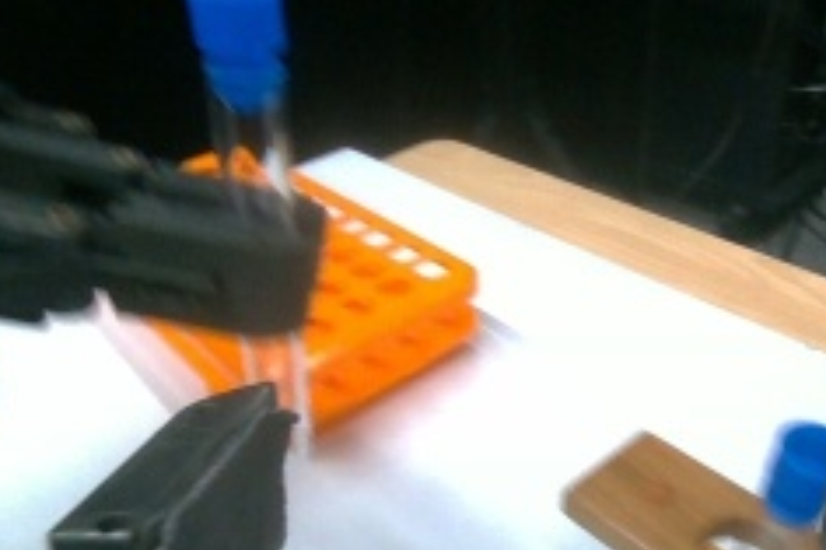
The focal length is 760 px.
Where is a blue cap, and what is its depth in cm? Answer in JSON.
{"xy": [803, 471], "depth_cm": 15.2}
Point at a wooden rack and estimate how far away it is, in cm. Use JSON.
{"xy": [652, 502], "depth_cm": 19.9}
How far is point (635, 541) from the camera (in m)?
0.189
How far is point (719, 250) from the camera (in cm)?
49.6
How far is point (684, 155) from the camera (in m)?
1.529
